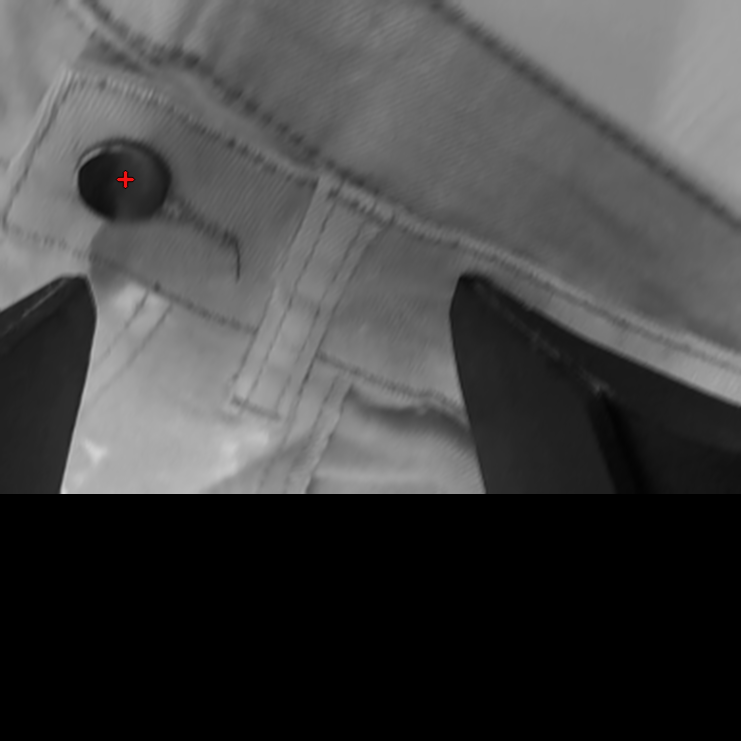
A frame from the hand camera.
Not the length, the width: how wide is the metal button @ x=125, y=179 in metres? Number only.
0.018
